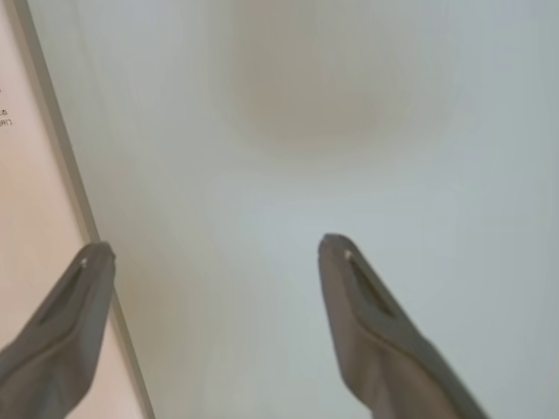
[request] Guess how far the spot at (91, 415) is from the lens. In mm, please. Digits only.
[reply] 437
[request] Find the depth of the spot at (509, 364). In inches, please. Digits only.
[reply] 16.8
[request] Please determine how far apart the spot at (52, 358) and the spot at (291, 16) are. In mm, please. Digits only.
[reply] 235
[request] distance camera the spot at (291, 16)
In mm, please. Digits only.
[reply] 268
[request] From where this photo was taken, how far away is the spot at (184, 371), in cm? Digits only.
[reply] 41.1
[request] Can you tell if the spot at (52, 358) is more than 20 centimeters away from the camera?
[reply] No
